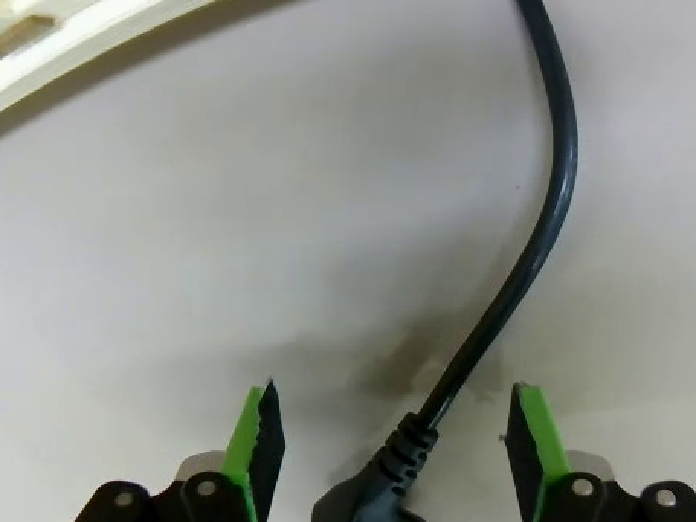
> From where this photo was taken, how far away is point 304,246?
167 mm from the camera.
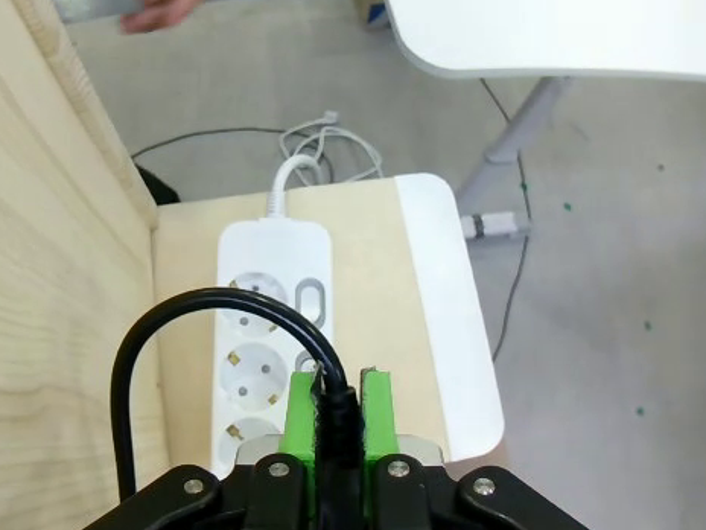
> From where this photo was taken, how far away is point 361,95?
1487 mm from the camera.
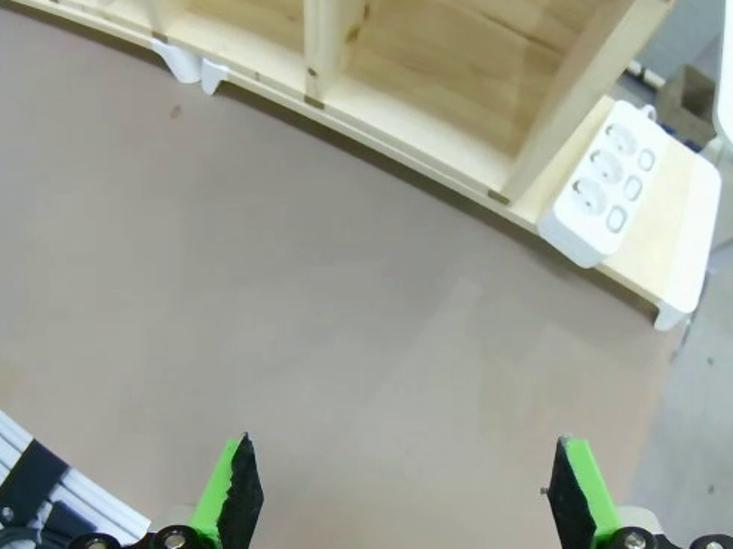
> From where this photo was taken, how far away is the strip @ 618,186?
454 mm from the camera.
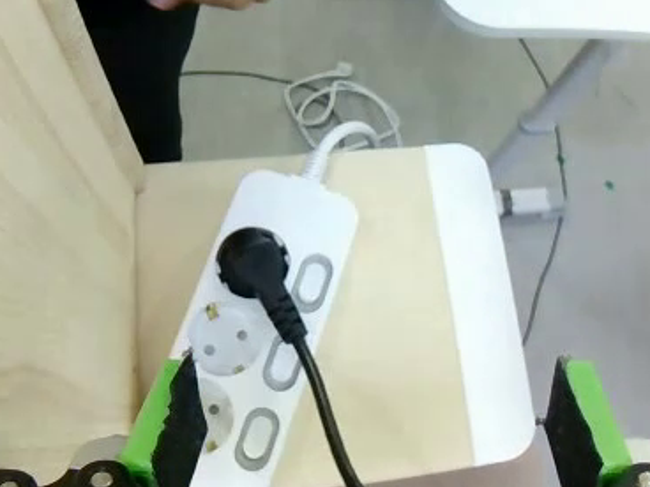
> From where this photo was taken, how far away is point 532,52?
1539 mm from the camera.
